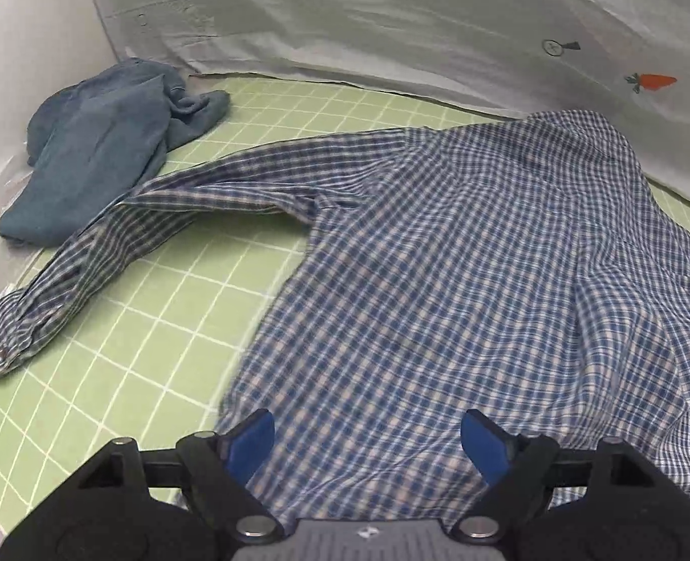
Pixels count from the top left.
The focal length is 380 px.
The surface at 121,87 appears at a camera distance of 428 millimeters.
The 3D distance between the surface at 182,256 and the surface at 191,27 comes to 493 millimeters.
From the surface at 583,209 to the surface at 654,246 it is 89 millimeters.
